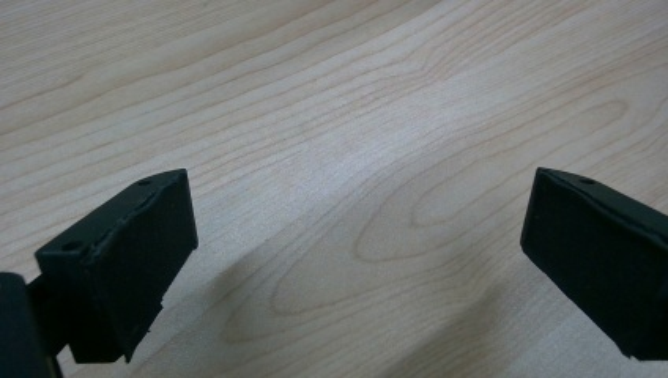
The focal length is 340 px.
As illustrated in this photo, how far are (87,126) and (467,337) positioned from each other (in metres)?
0.154

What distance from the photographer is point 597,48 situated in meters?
0.152

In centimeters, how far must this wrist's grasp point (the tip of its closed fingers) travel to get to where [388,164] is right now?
1.8

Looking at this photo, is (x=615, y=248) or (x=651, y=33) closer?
(x=615, y=248)

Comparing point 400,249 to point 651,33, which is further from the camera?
point 651,33

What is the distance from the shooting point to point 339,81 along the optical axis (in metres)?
0.143

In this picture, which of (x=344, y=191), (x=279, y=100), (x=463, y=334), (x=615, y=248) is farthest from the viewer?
(x=279, y=100)

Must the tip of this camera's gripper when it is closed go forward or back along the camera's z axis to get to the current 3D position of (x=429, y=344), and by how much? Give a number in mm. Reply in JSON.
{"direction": "back", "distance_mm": 17}

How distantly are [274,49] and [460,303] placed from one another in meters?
0.127

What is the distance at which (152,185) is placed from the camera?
0.076 metres

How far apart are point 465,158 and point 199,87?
0.362 feet

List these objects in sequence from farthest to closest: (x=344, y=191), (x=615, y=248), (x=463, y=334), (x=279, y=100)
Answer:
(x=279, y=100) > (x=344, y=191) > (x=463, y=334) > (x=615, y=248)

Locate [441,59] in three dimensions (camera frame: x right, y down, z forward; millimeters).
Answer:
(47, -57, 149)

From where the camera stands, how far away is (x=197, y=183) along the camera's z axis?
120 millimetres

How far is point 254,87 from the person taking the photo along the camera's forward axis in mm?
142

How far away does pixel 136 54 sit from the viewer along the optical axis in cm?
15.3

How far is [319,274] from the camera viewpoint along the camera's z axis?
0.104 meters

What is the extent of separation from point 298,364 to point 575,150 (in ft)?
0.398

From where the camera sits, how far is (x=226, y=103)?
0.138m

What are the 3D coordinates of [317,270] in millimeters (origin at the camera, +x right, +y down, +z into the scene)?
(-5, 25, 105)

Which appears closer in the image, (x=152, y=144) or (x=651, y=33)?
(x=152, y=144)

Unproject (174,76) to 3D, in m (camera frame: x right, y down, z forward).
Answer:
(-0.069, -0.048, 0.146)

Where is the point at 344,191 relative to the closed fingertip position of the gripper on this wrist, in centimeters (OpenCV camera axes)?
(-0.6, -0.1, 0.7)

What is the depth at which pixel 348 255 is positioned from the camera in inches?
4.21

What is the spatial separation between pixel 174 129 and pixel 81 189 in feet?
0.124

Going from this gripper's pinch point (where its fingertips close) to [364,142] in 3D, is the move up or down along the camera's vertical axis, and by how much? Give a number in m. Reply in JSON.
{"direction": "up", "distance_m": 0.019}

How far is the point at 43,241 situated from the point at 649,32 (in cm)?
26.0
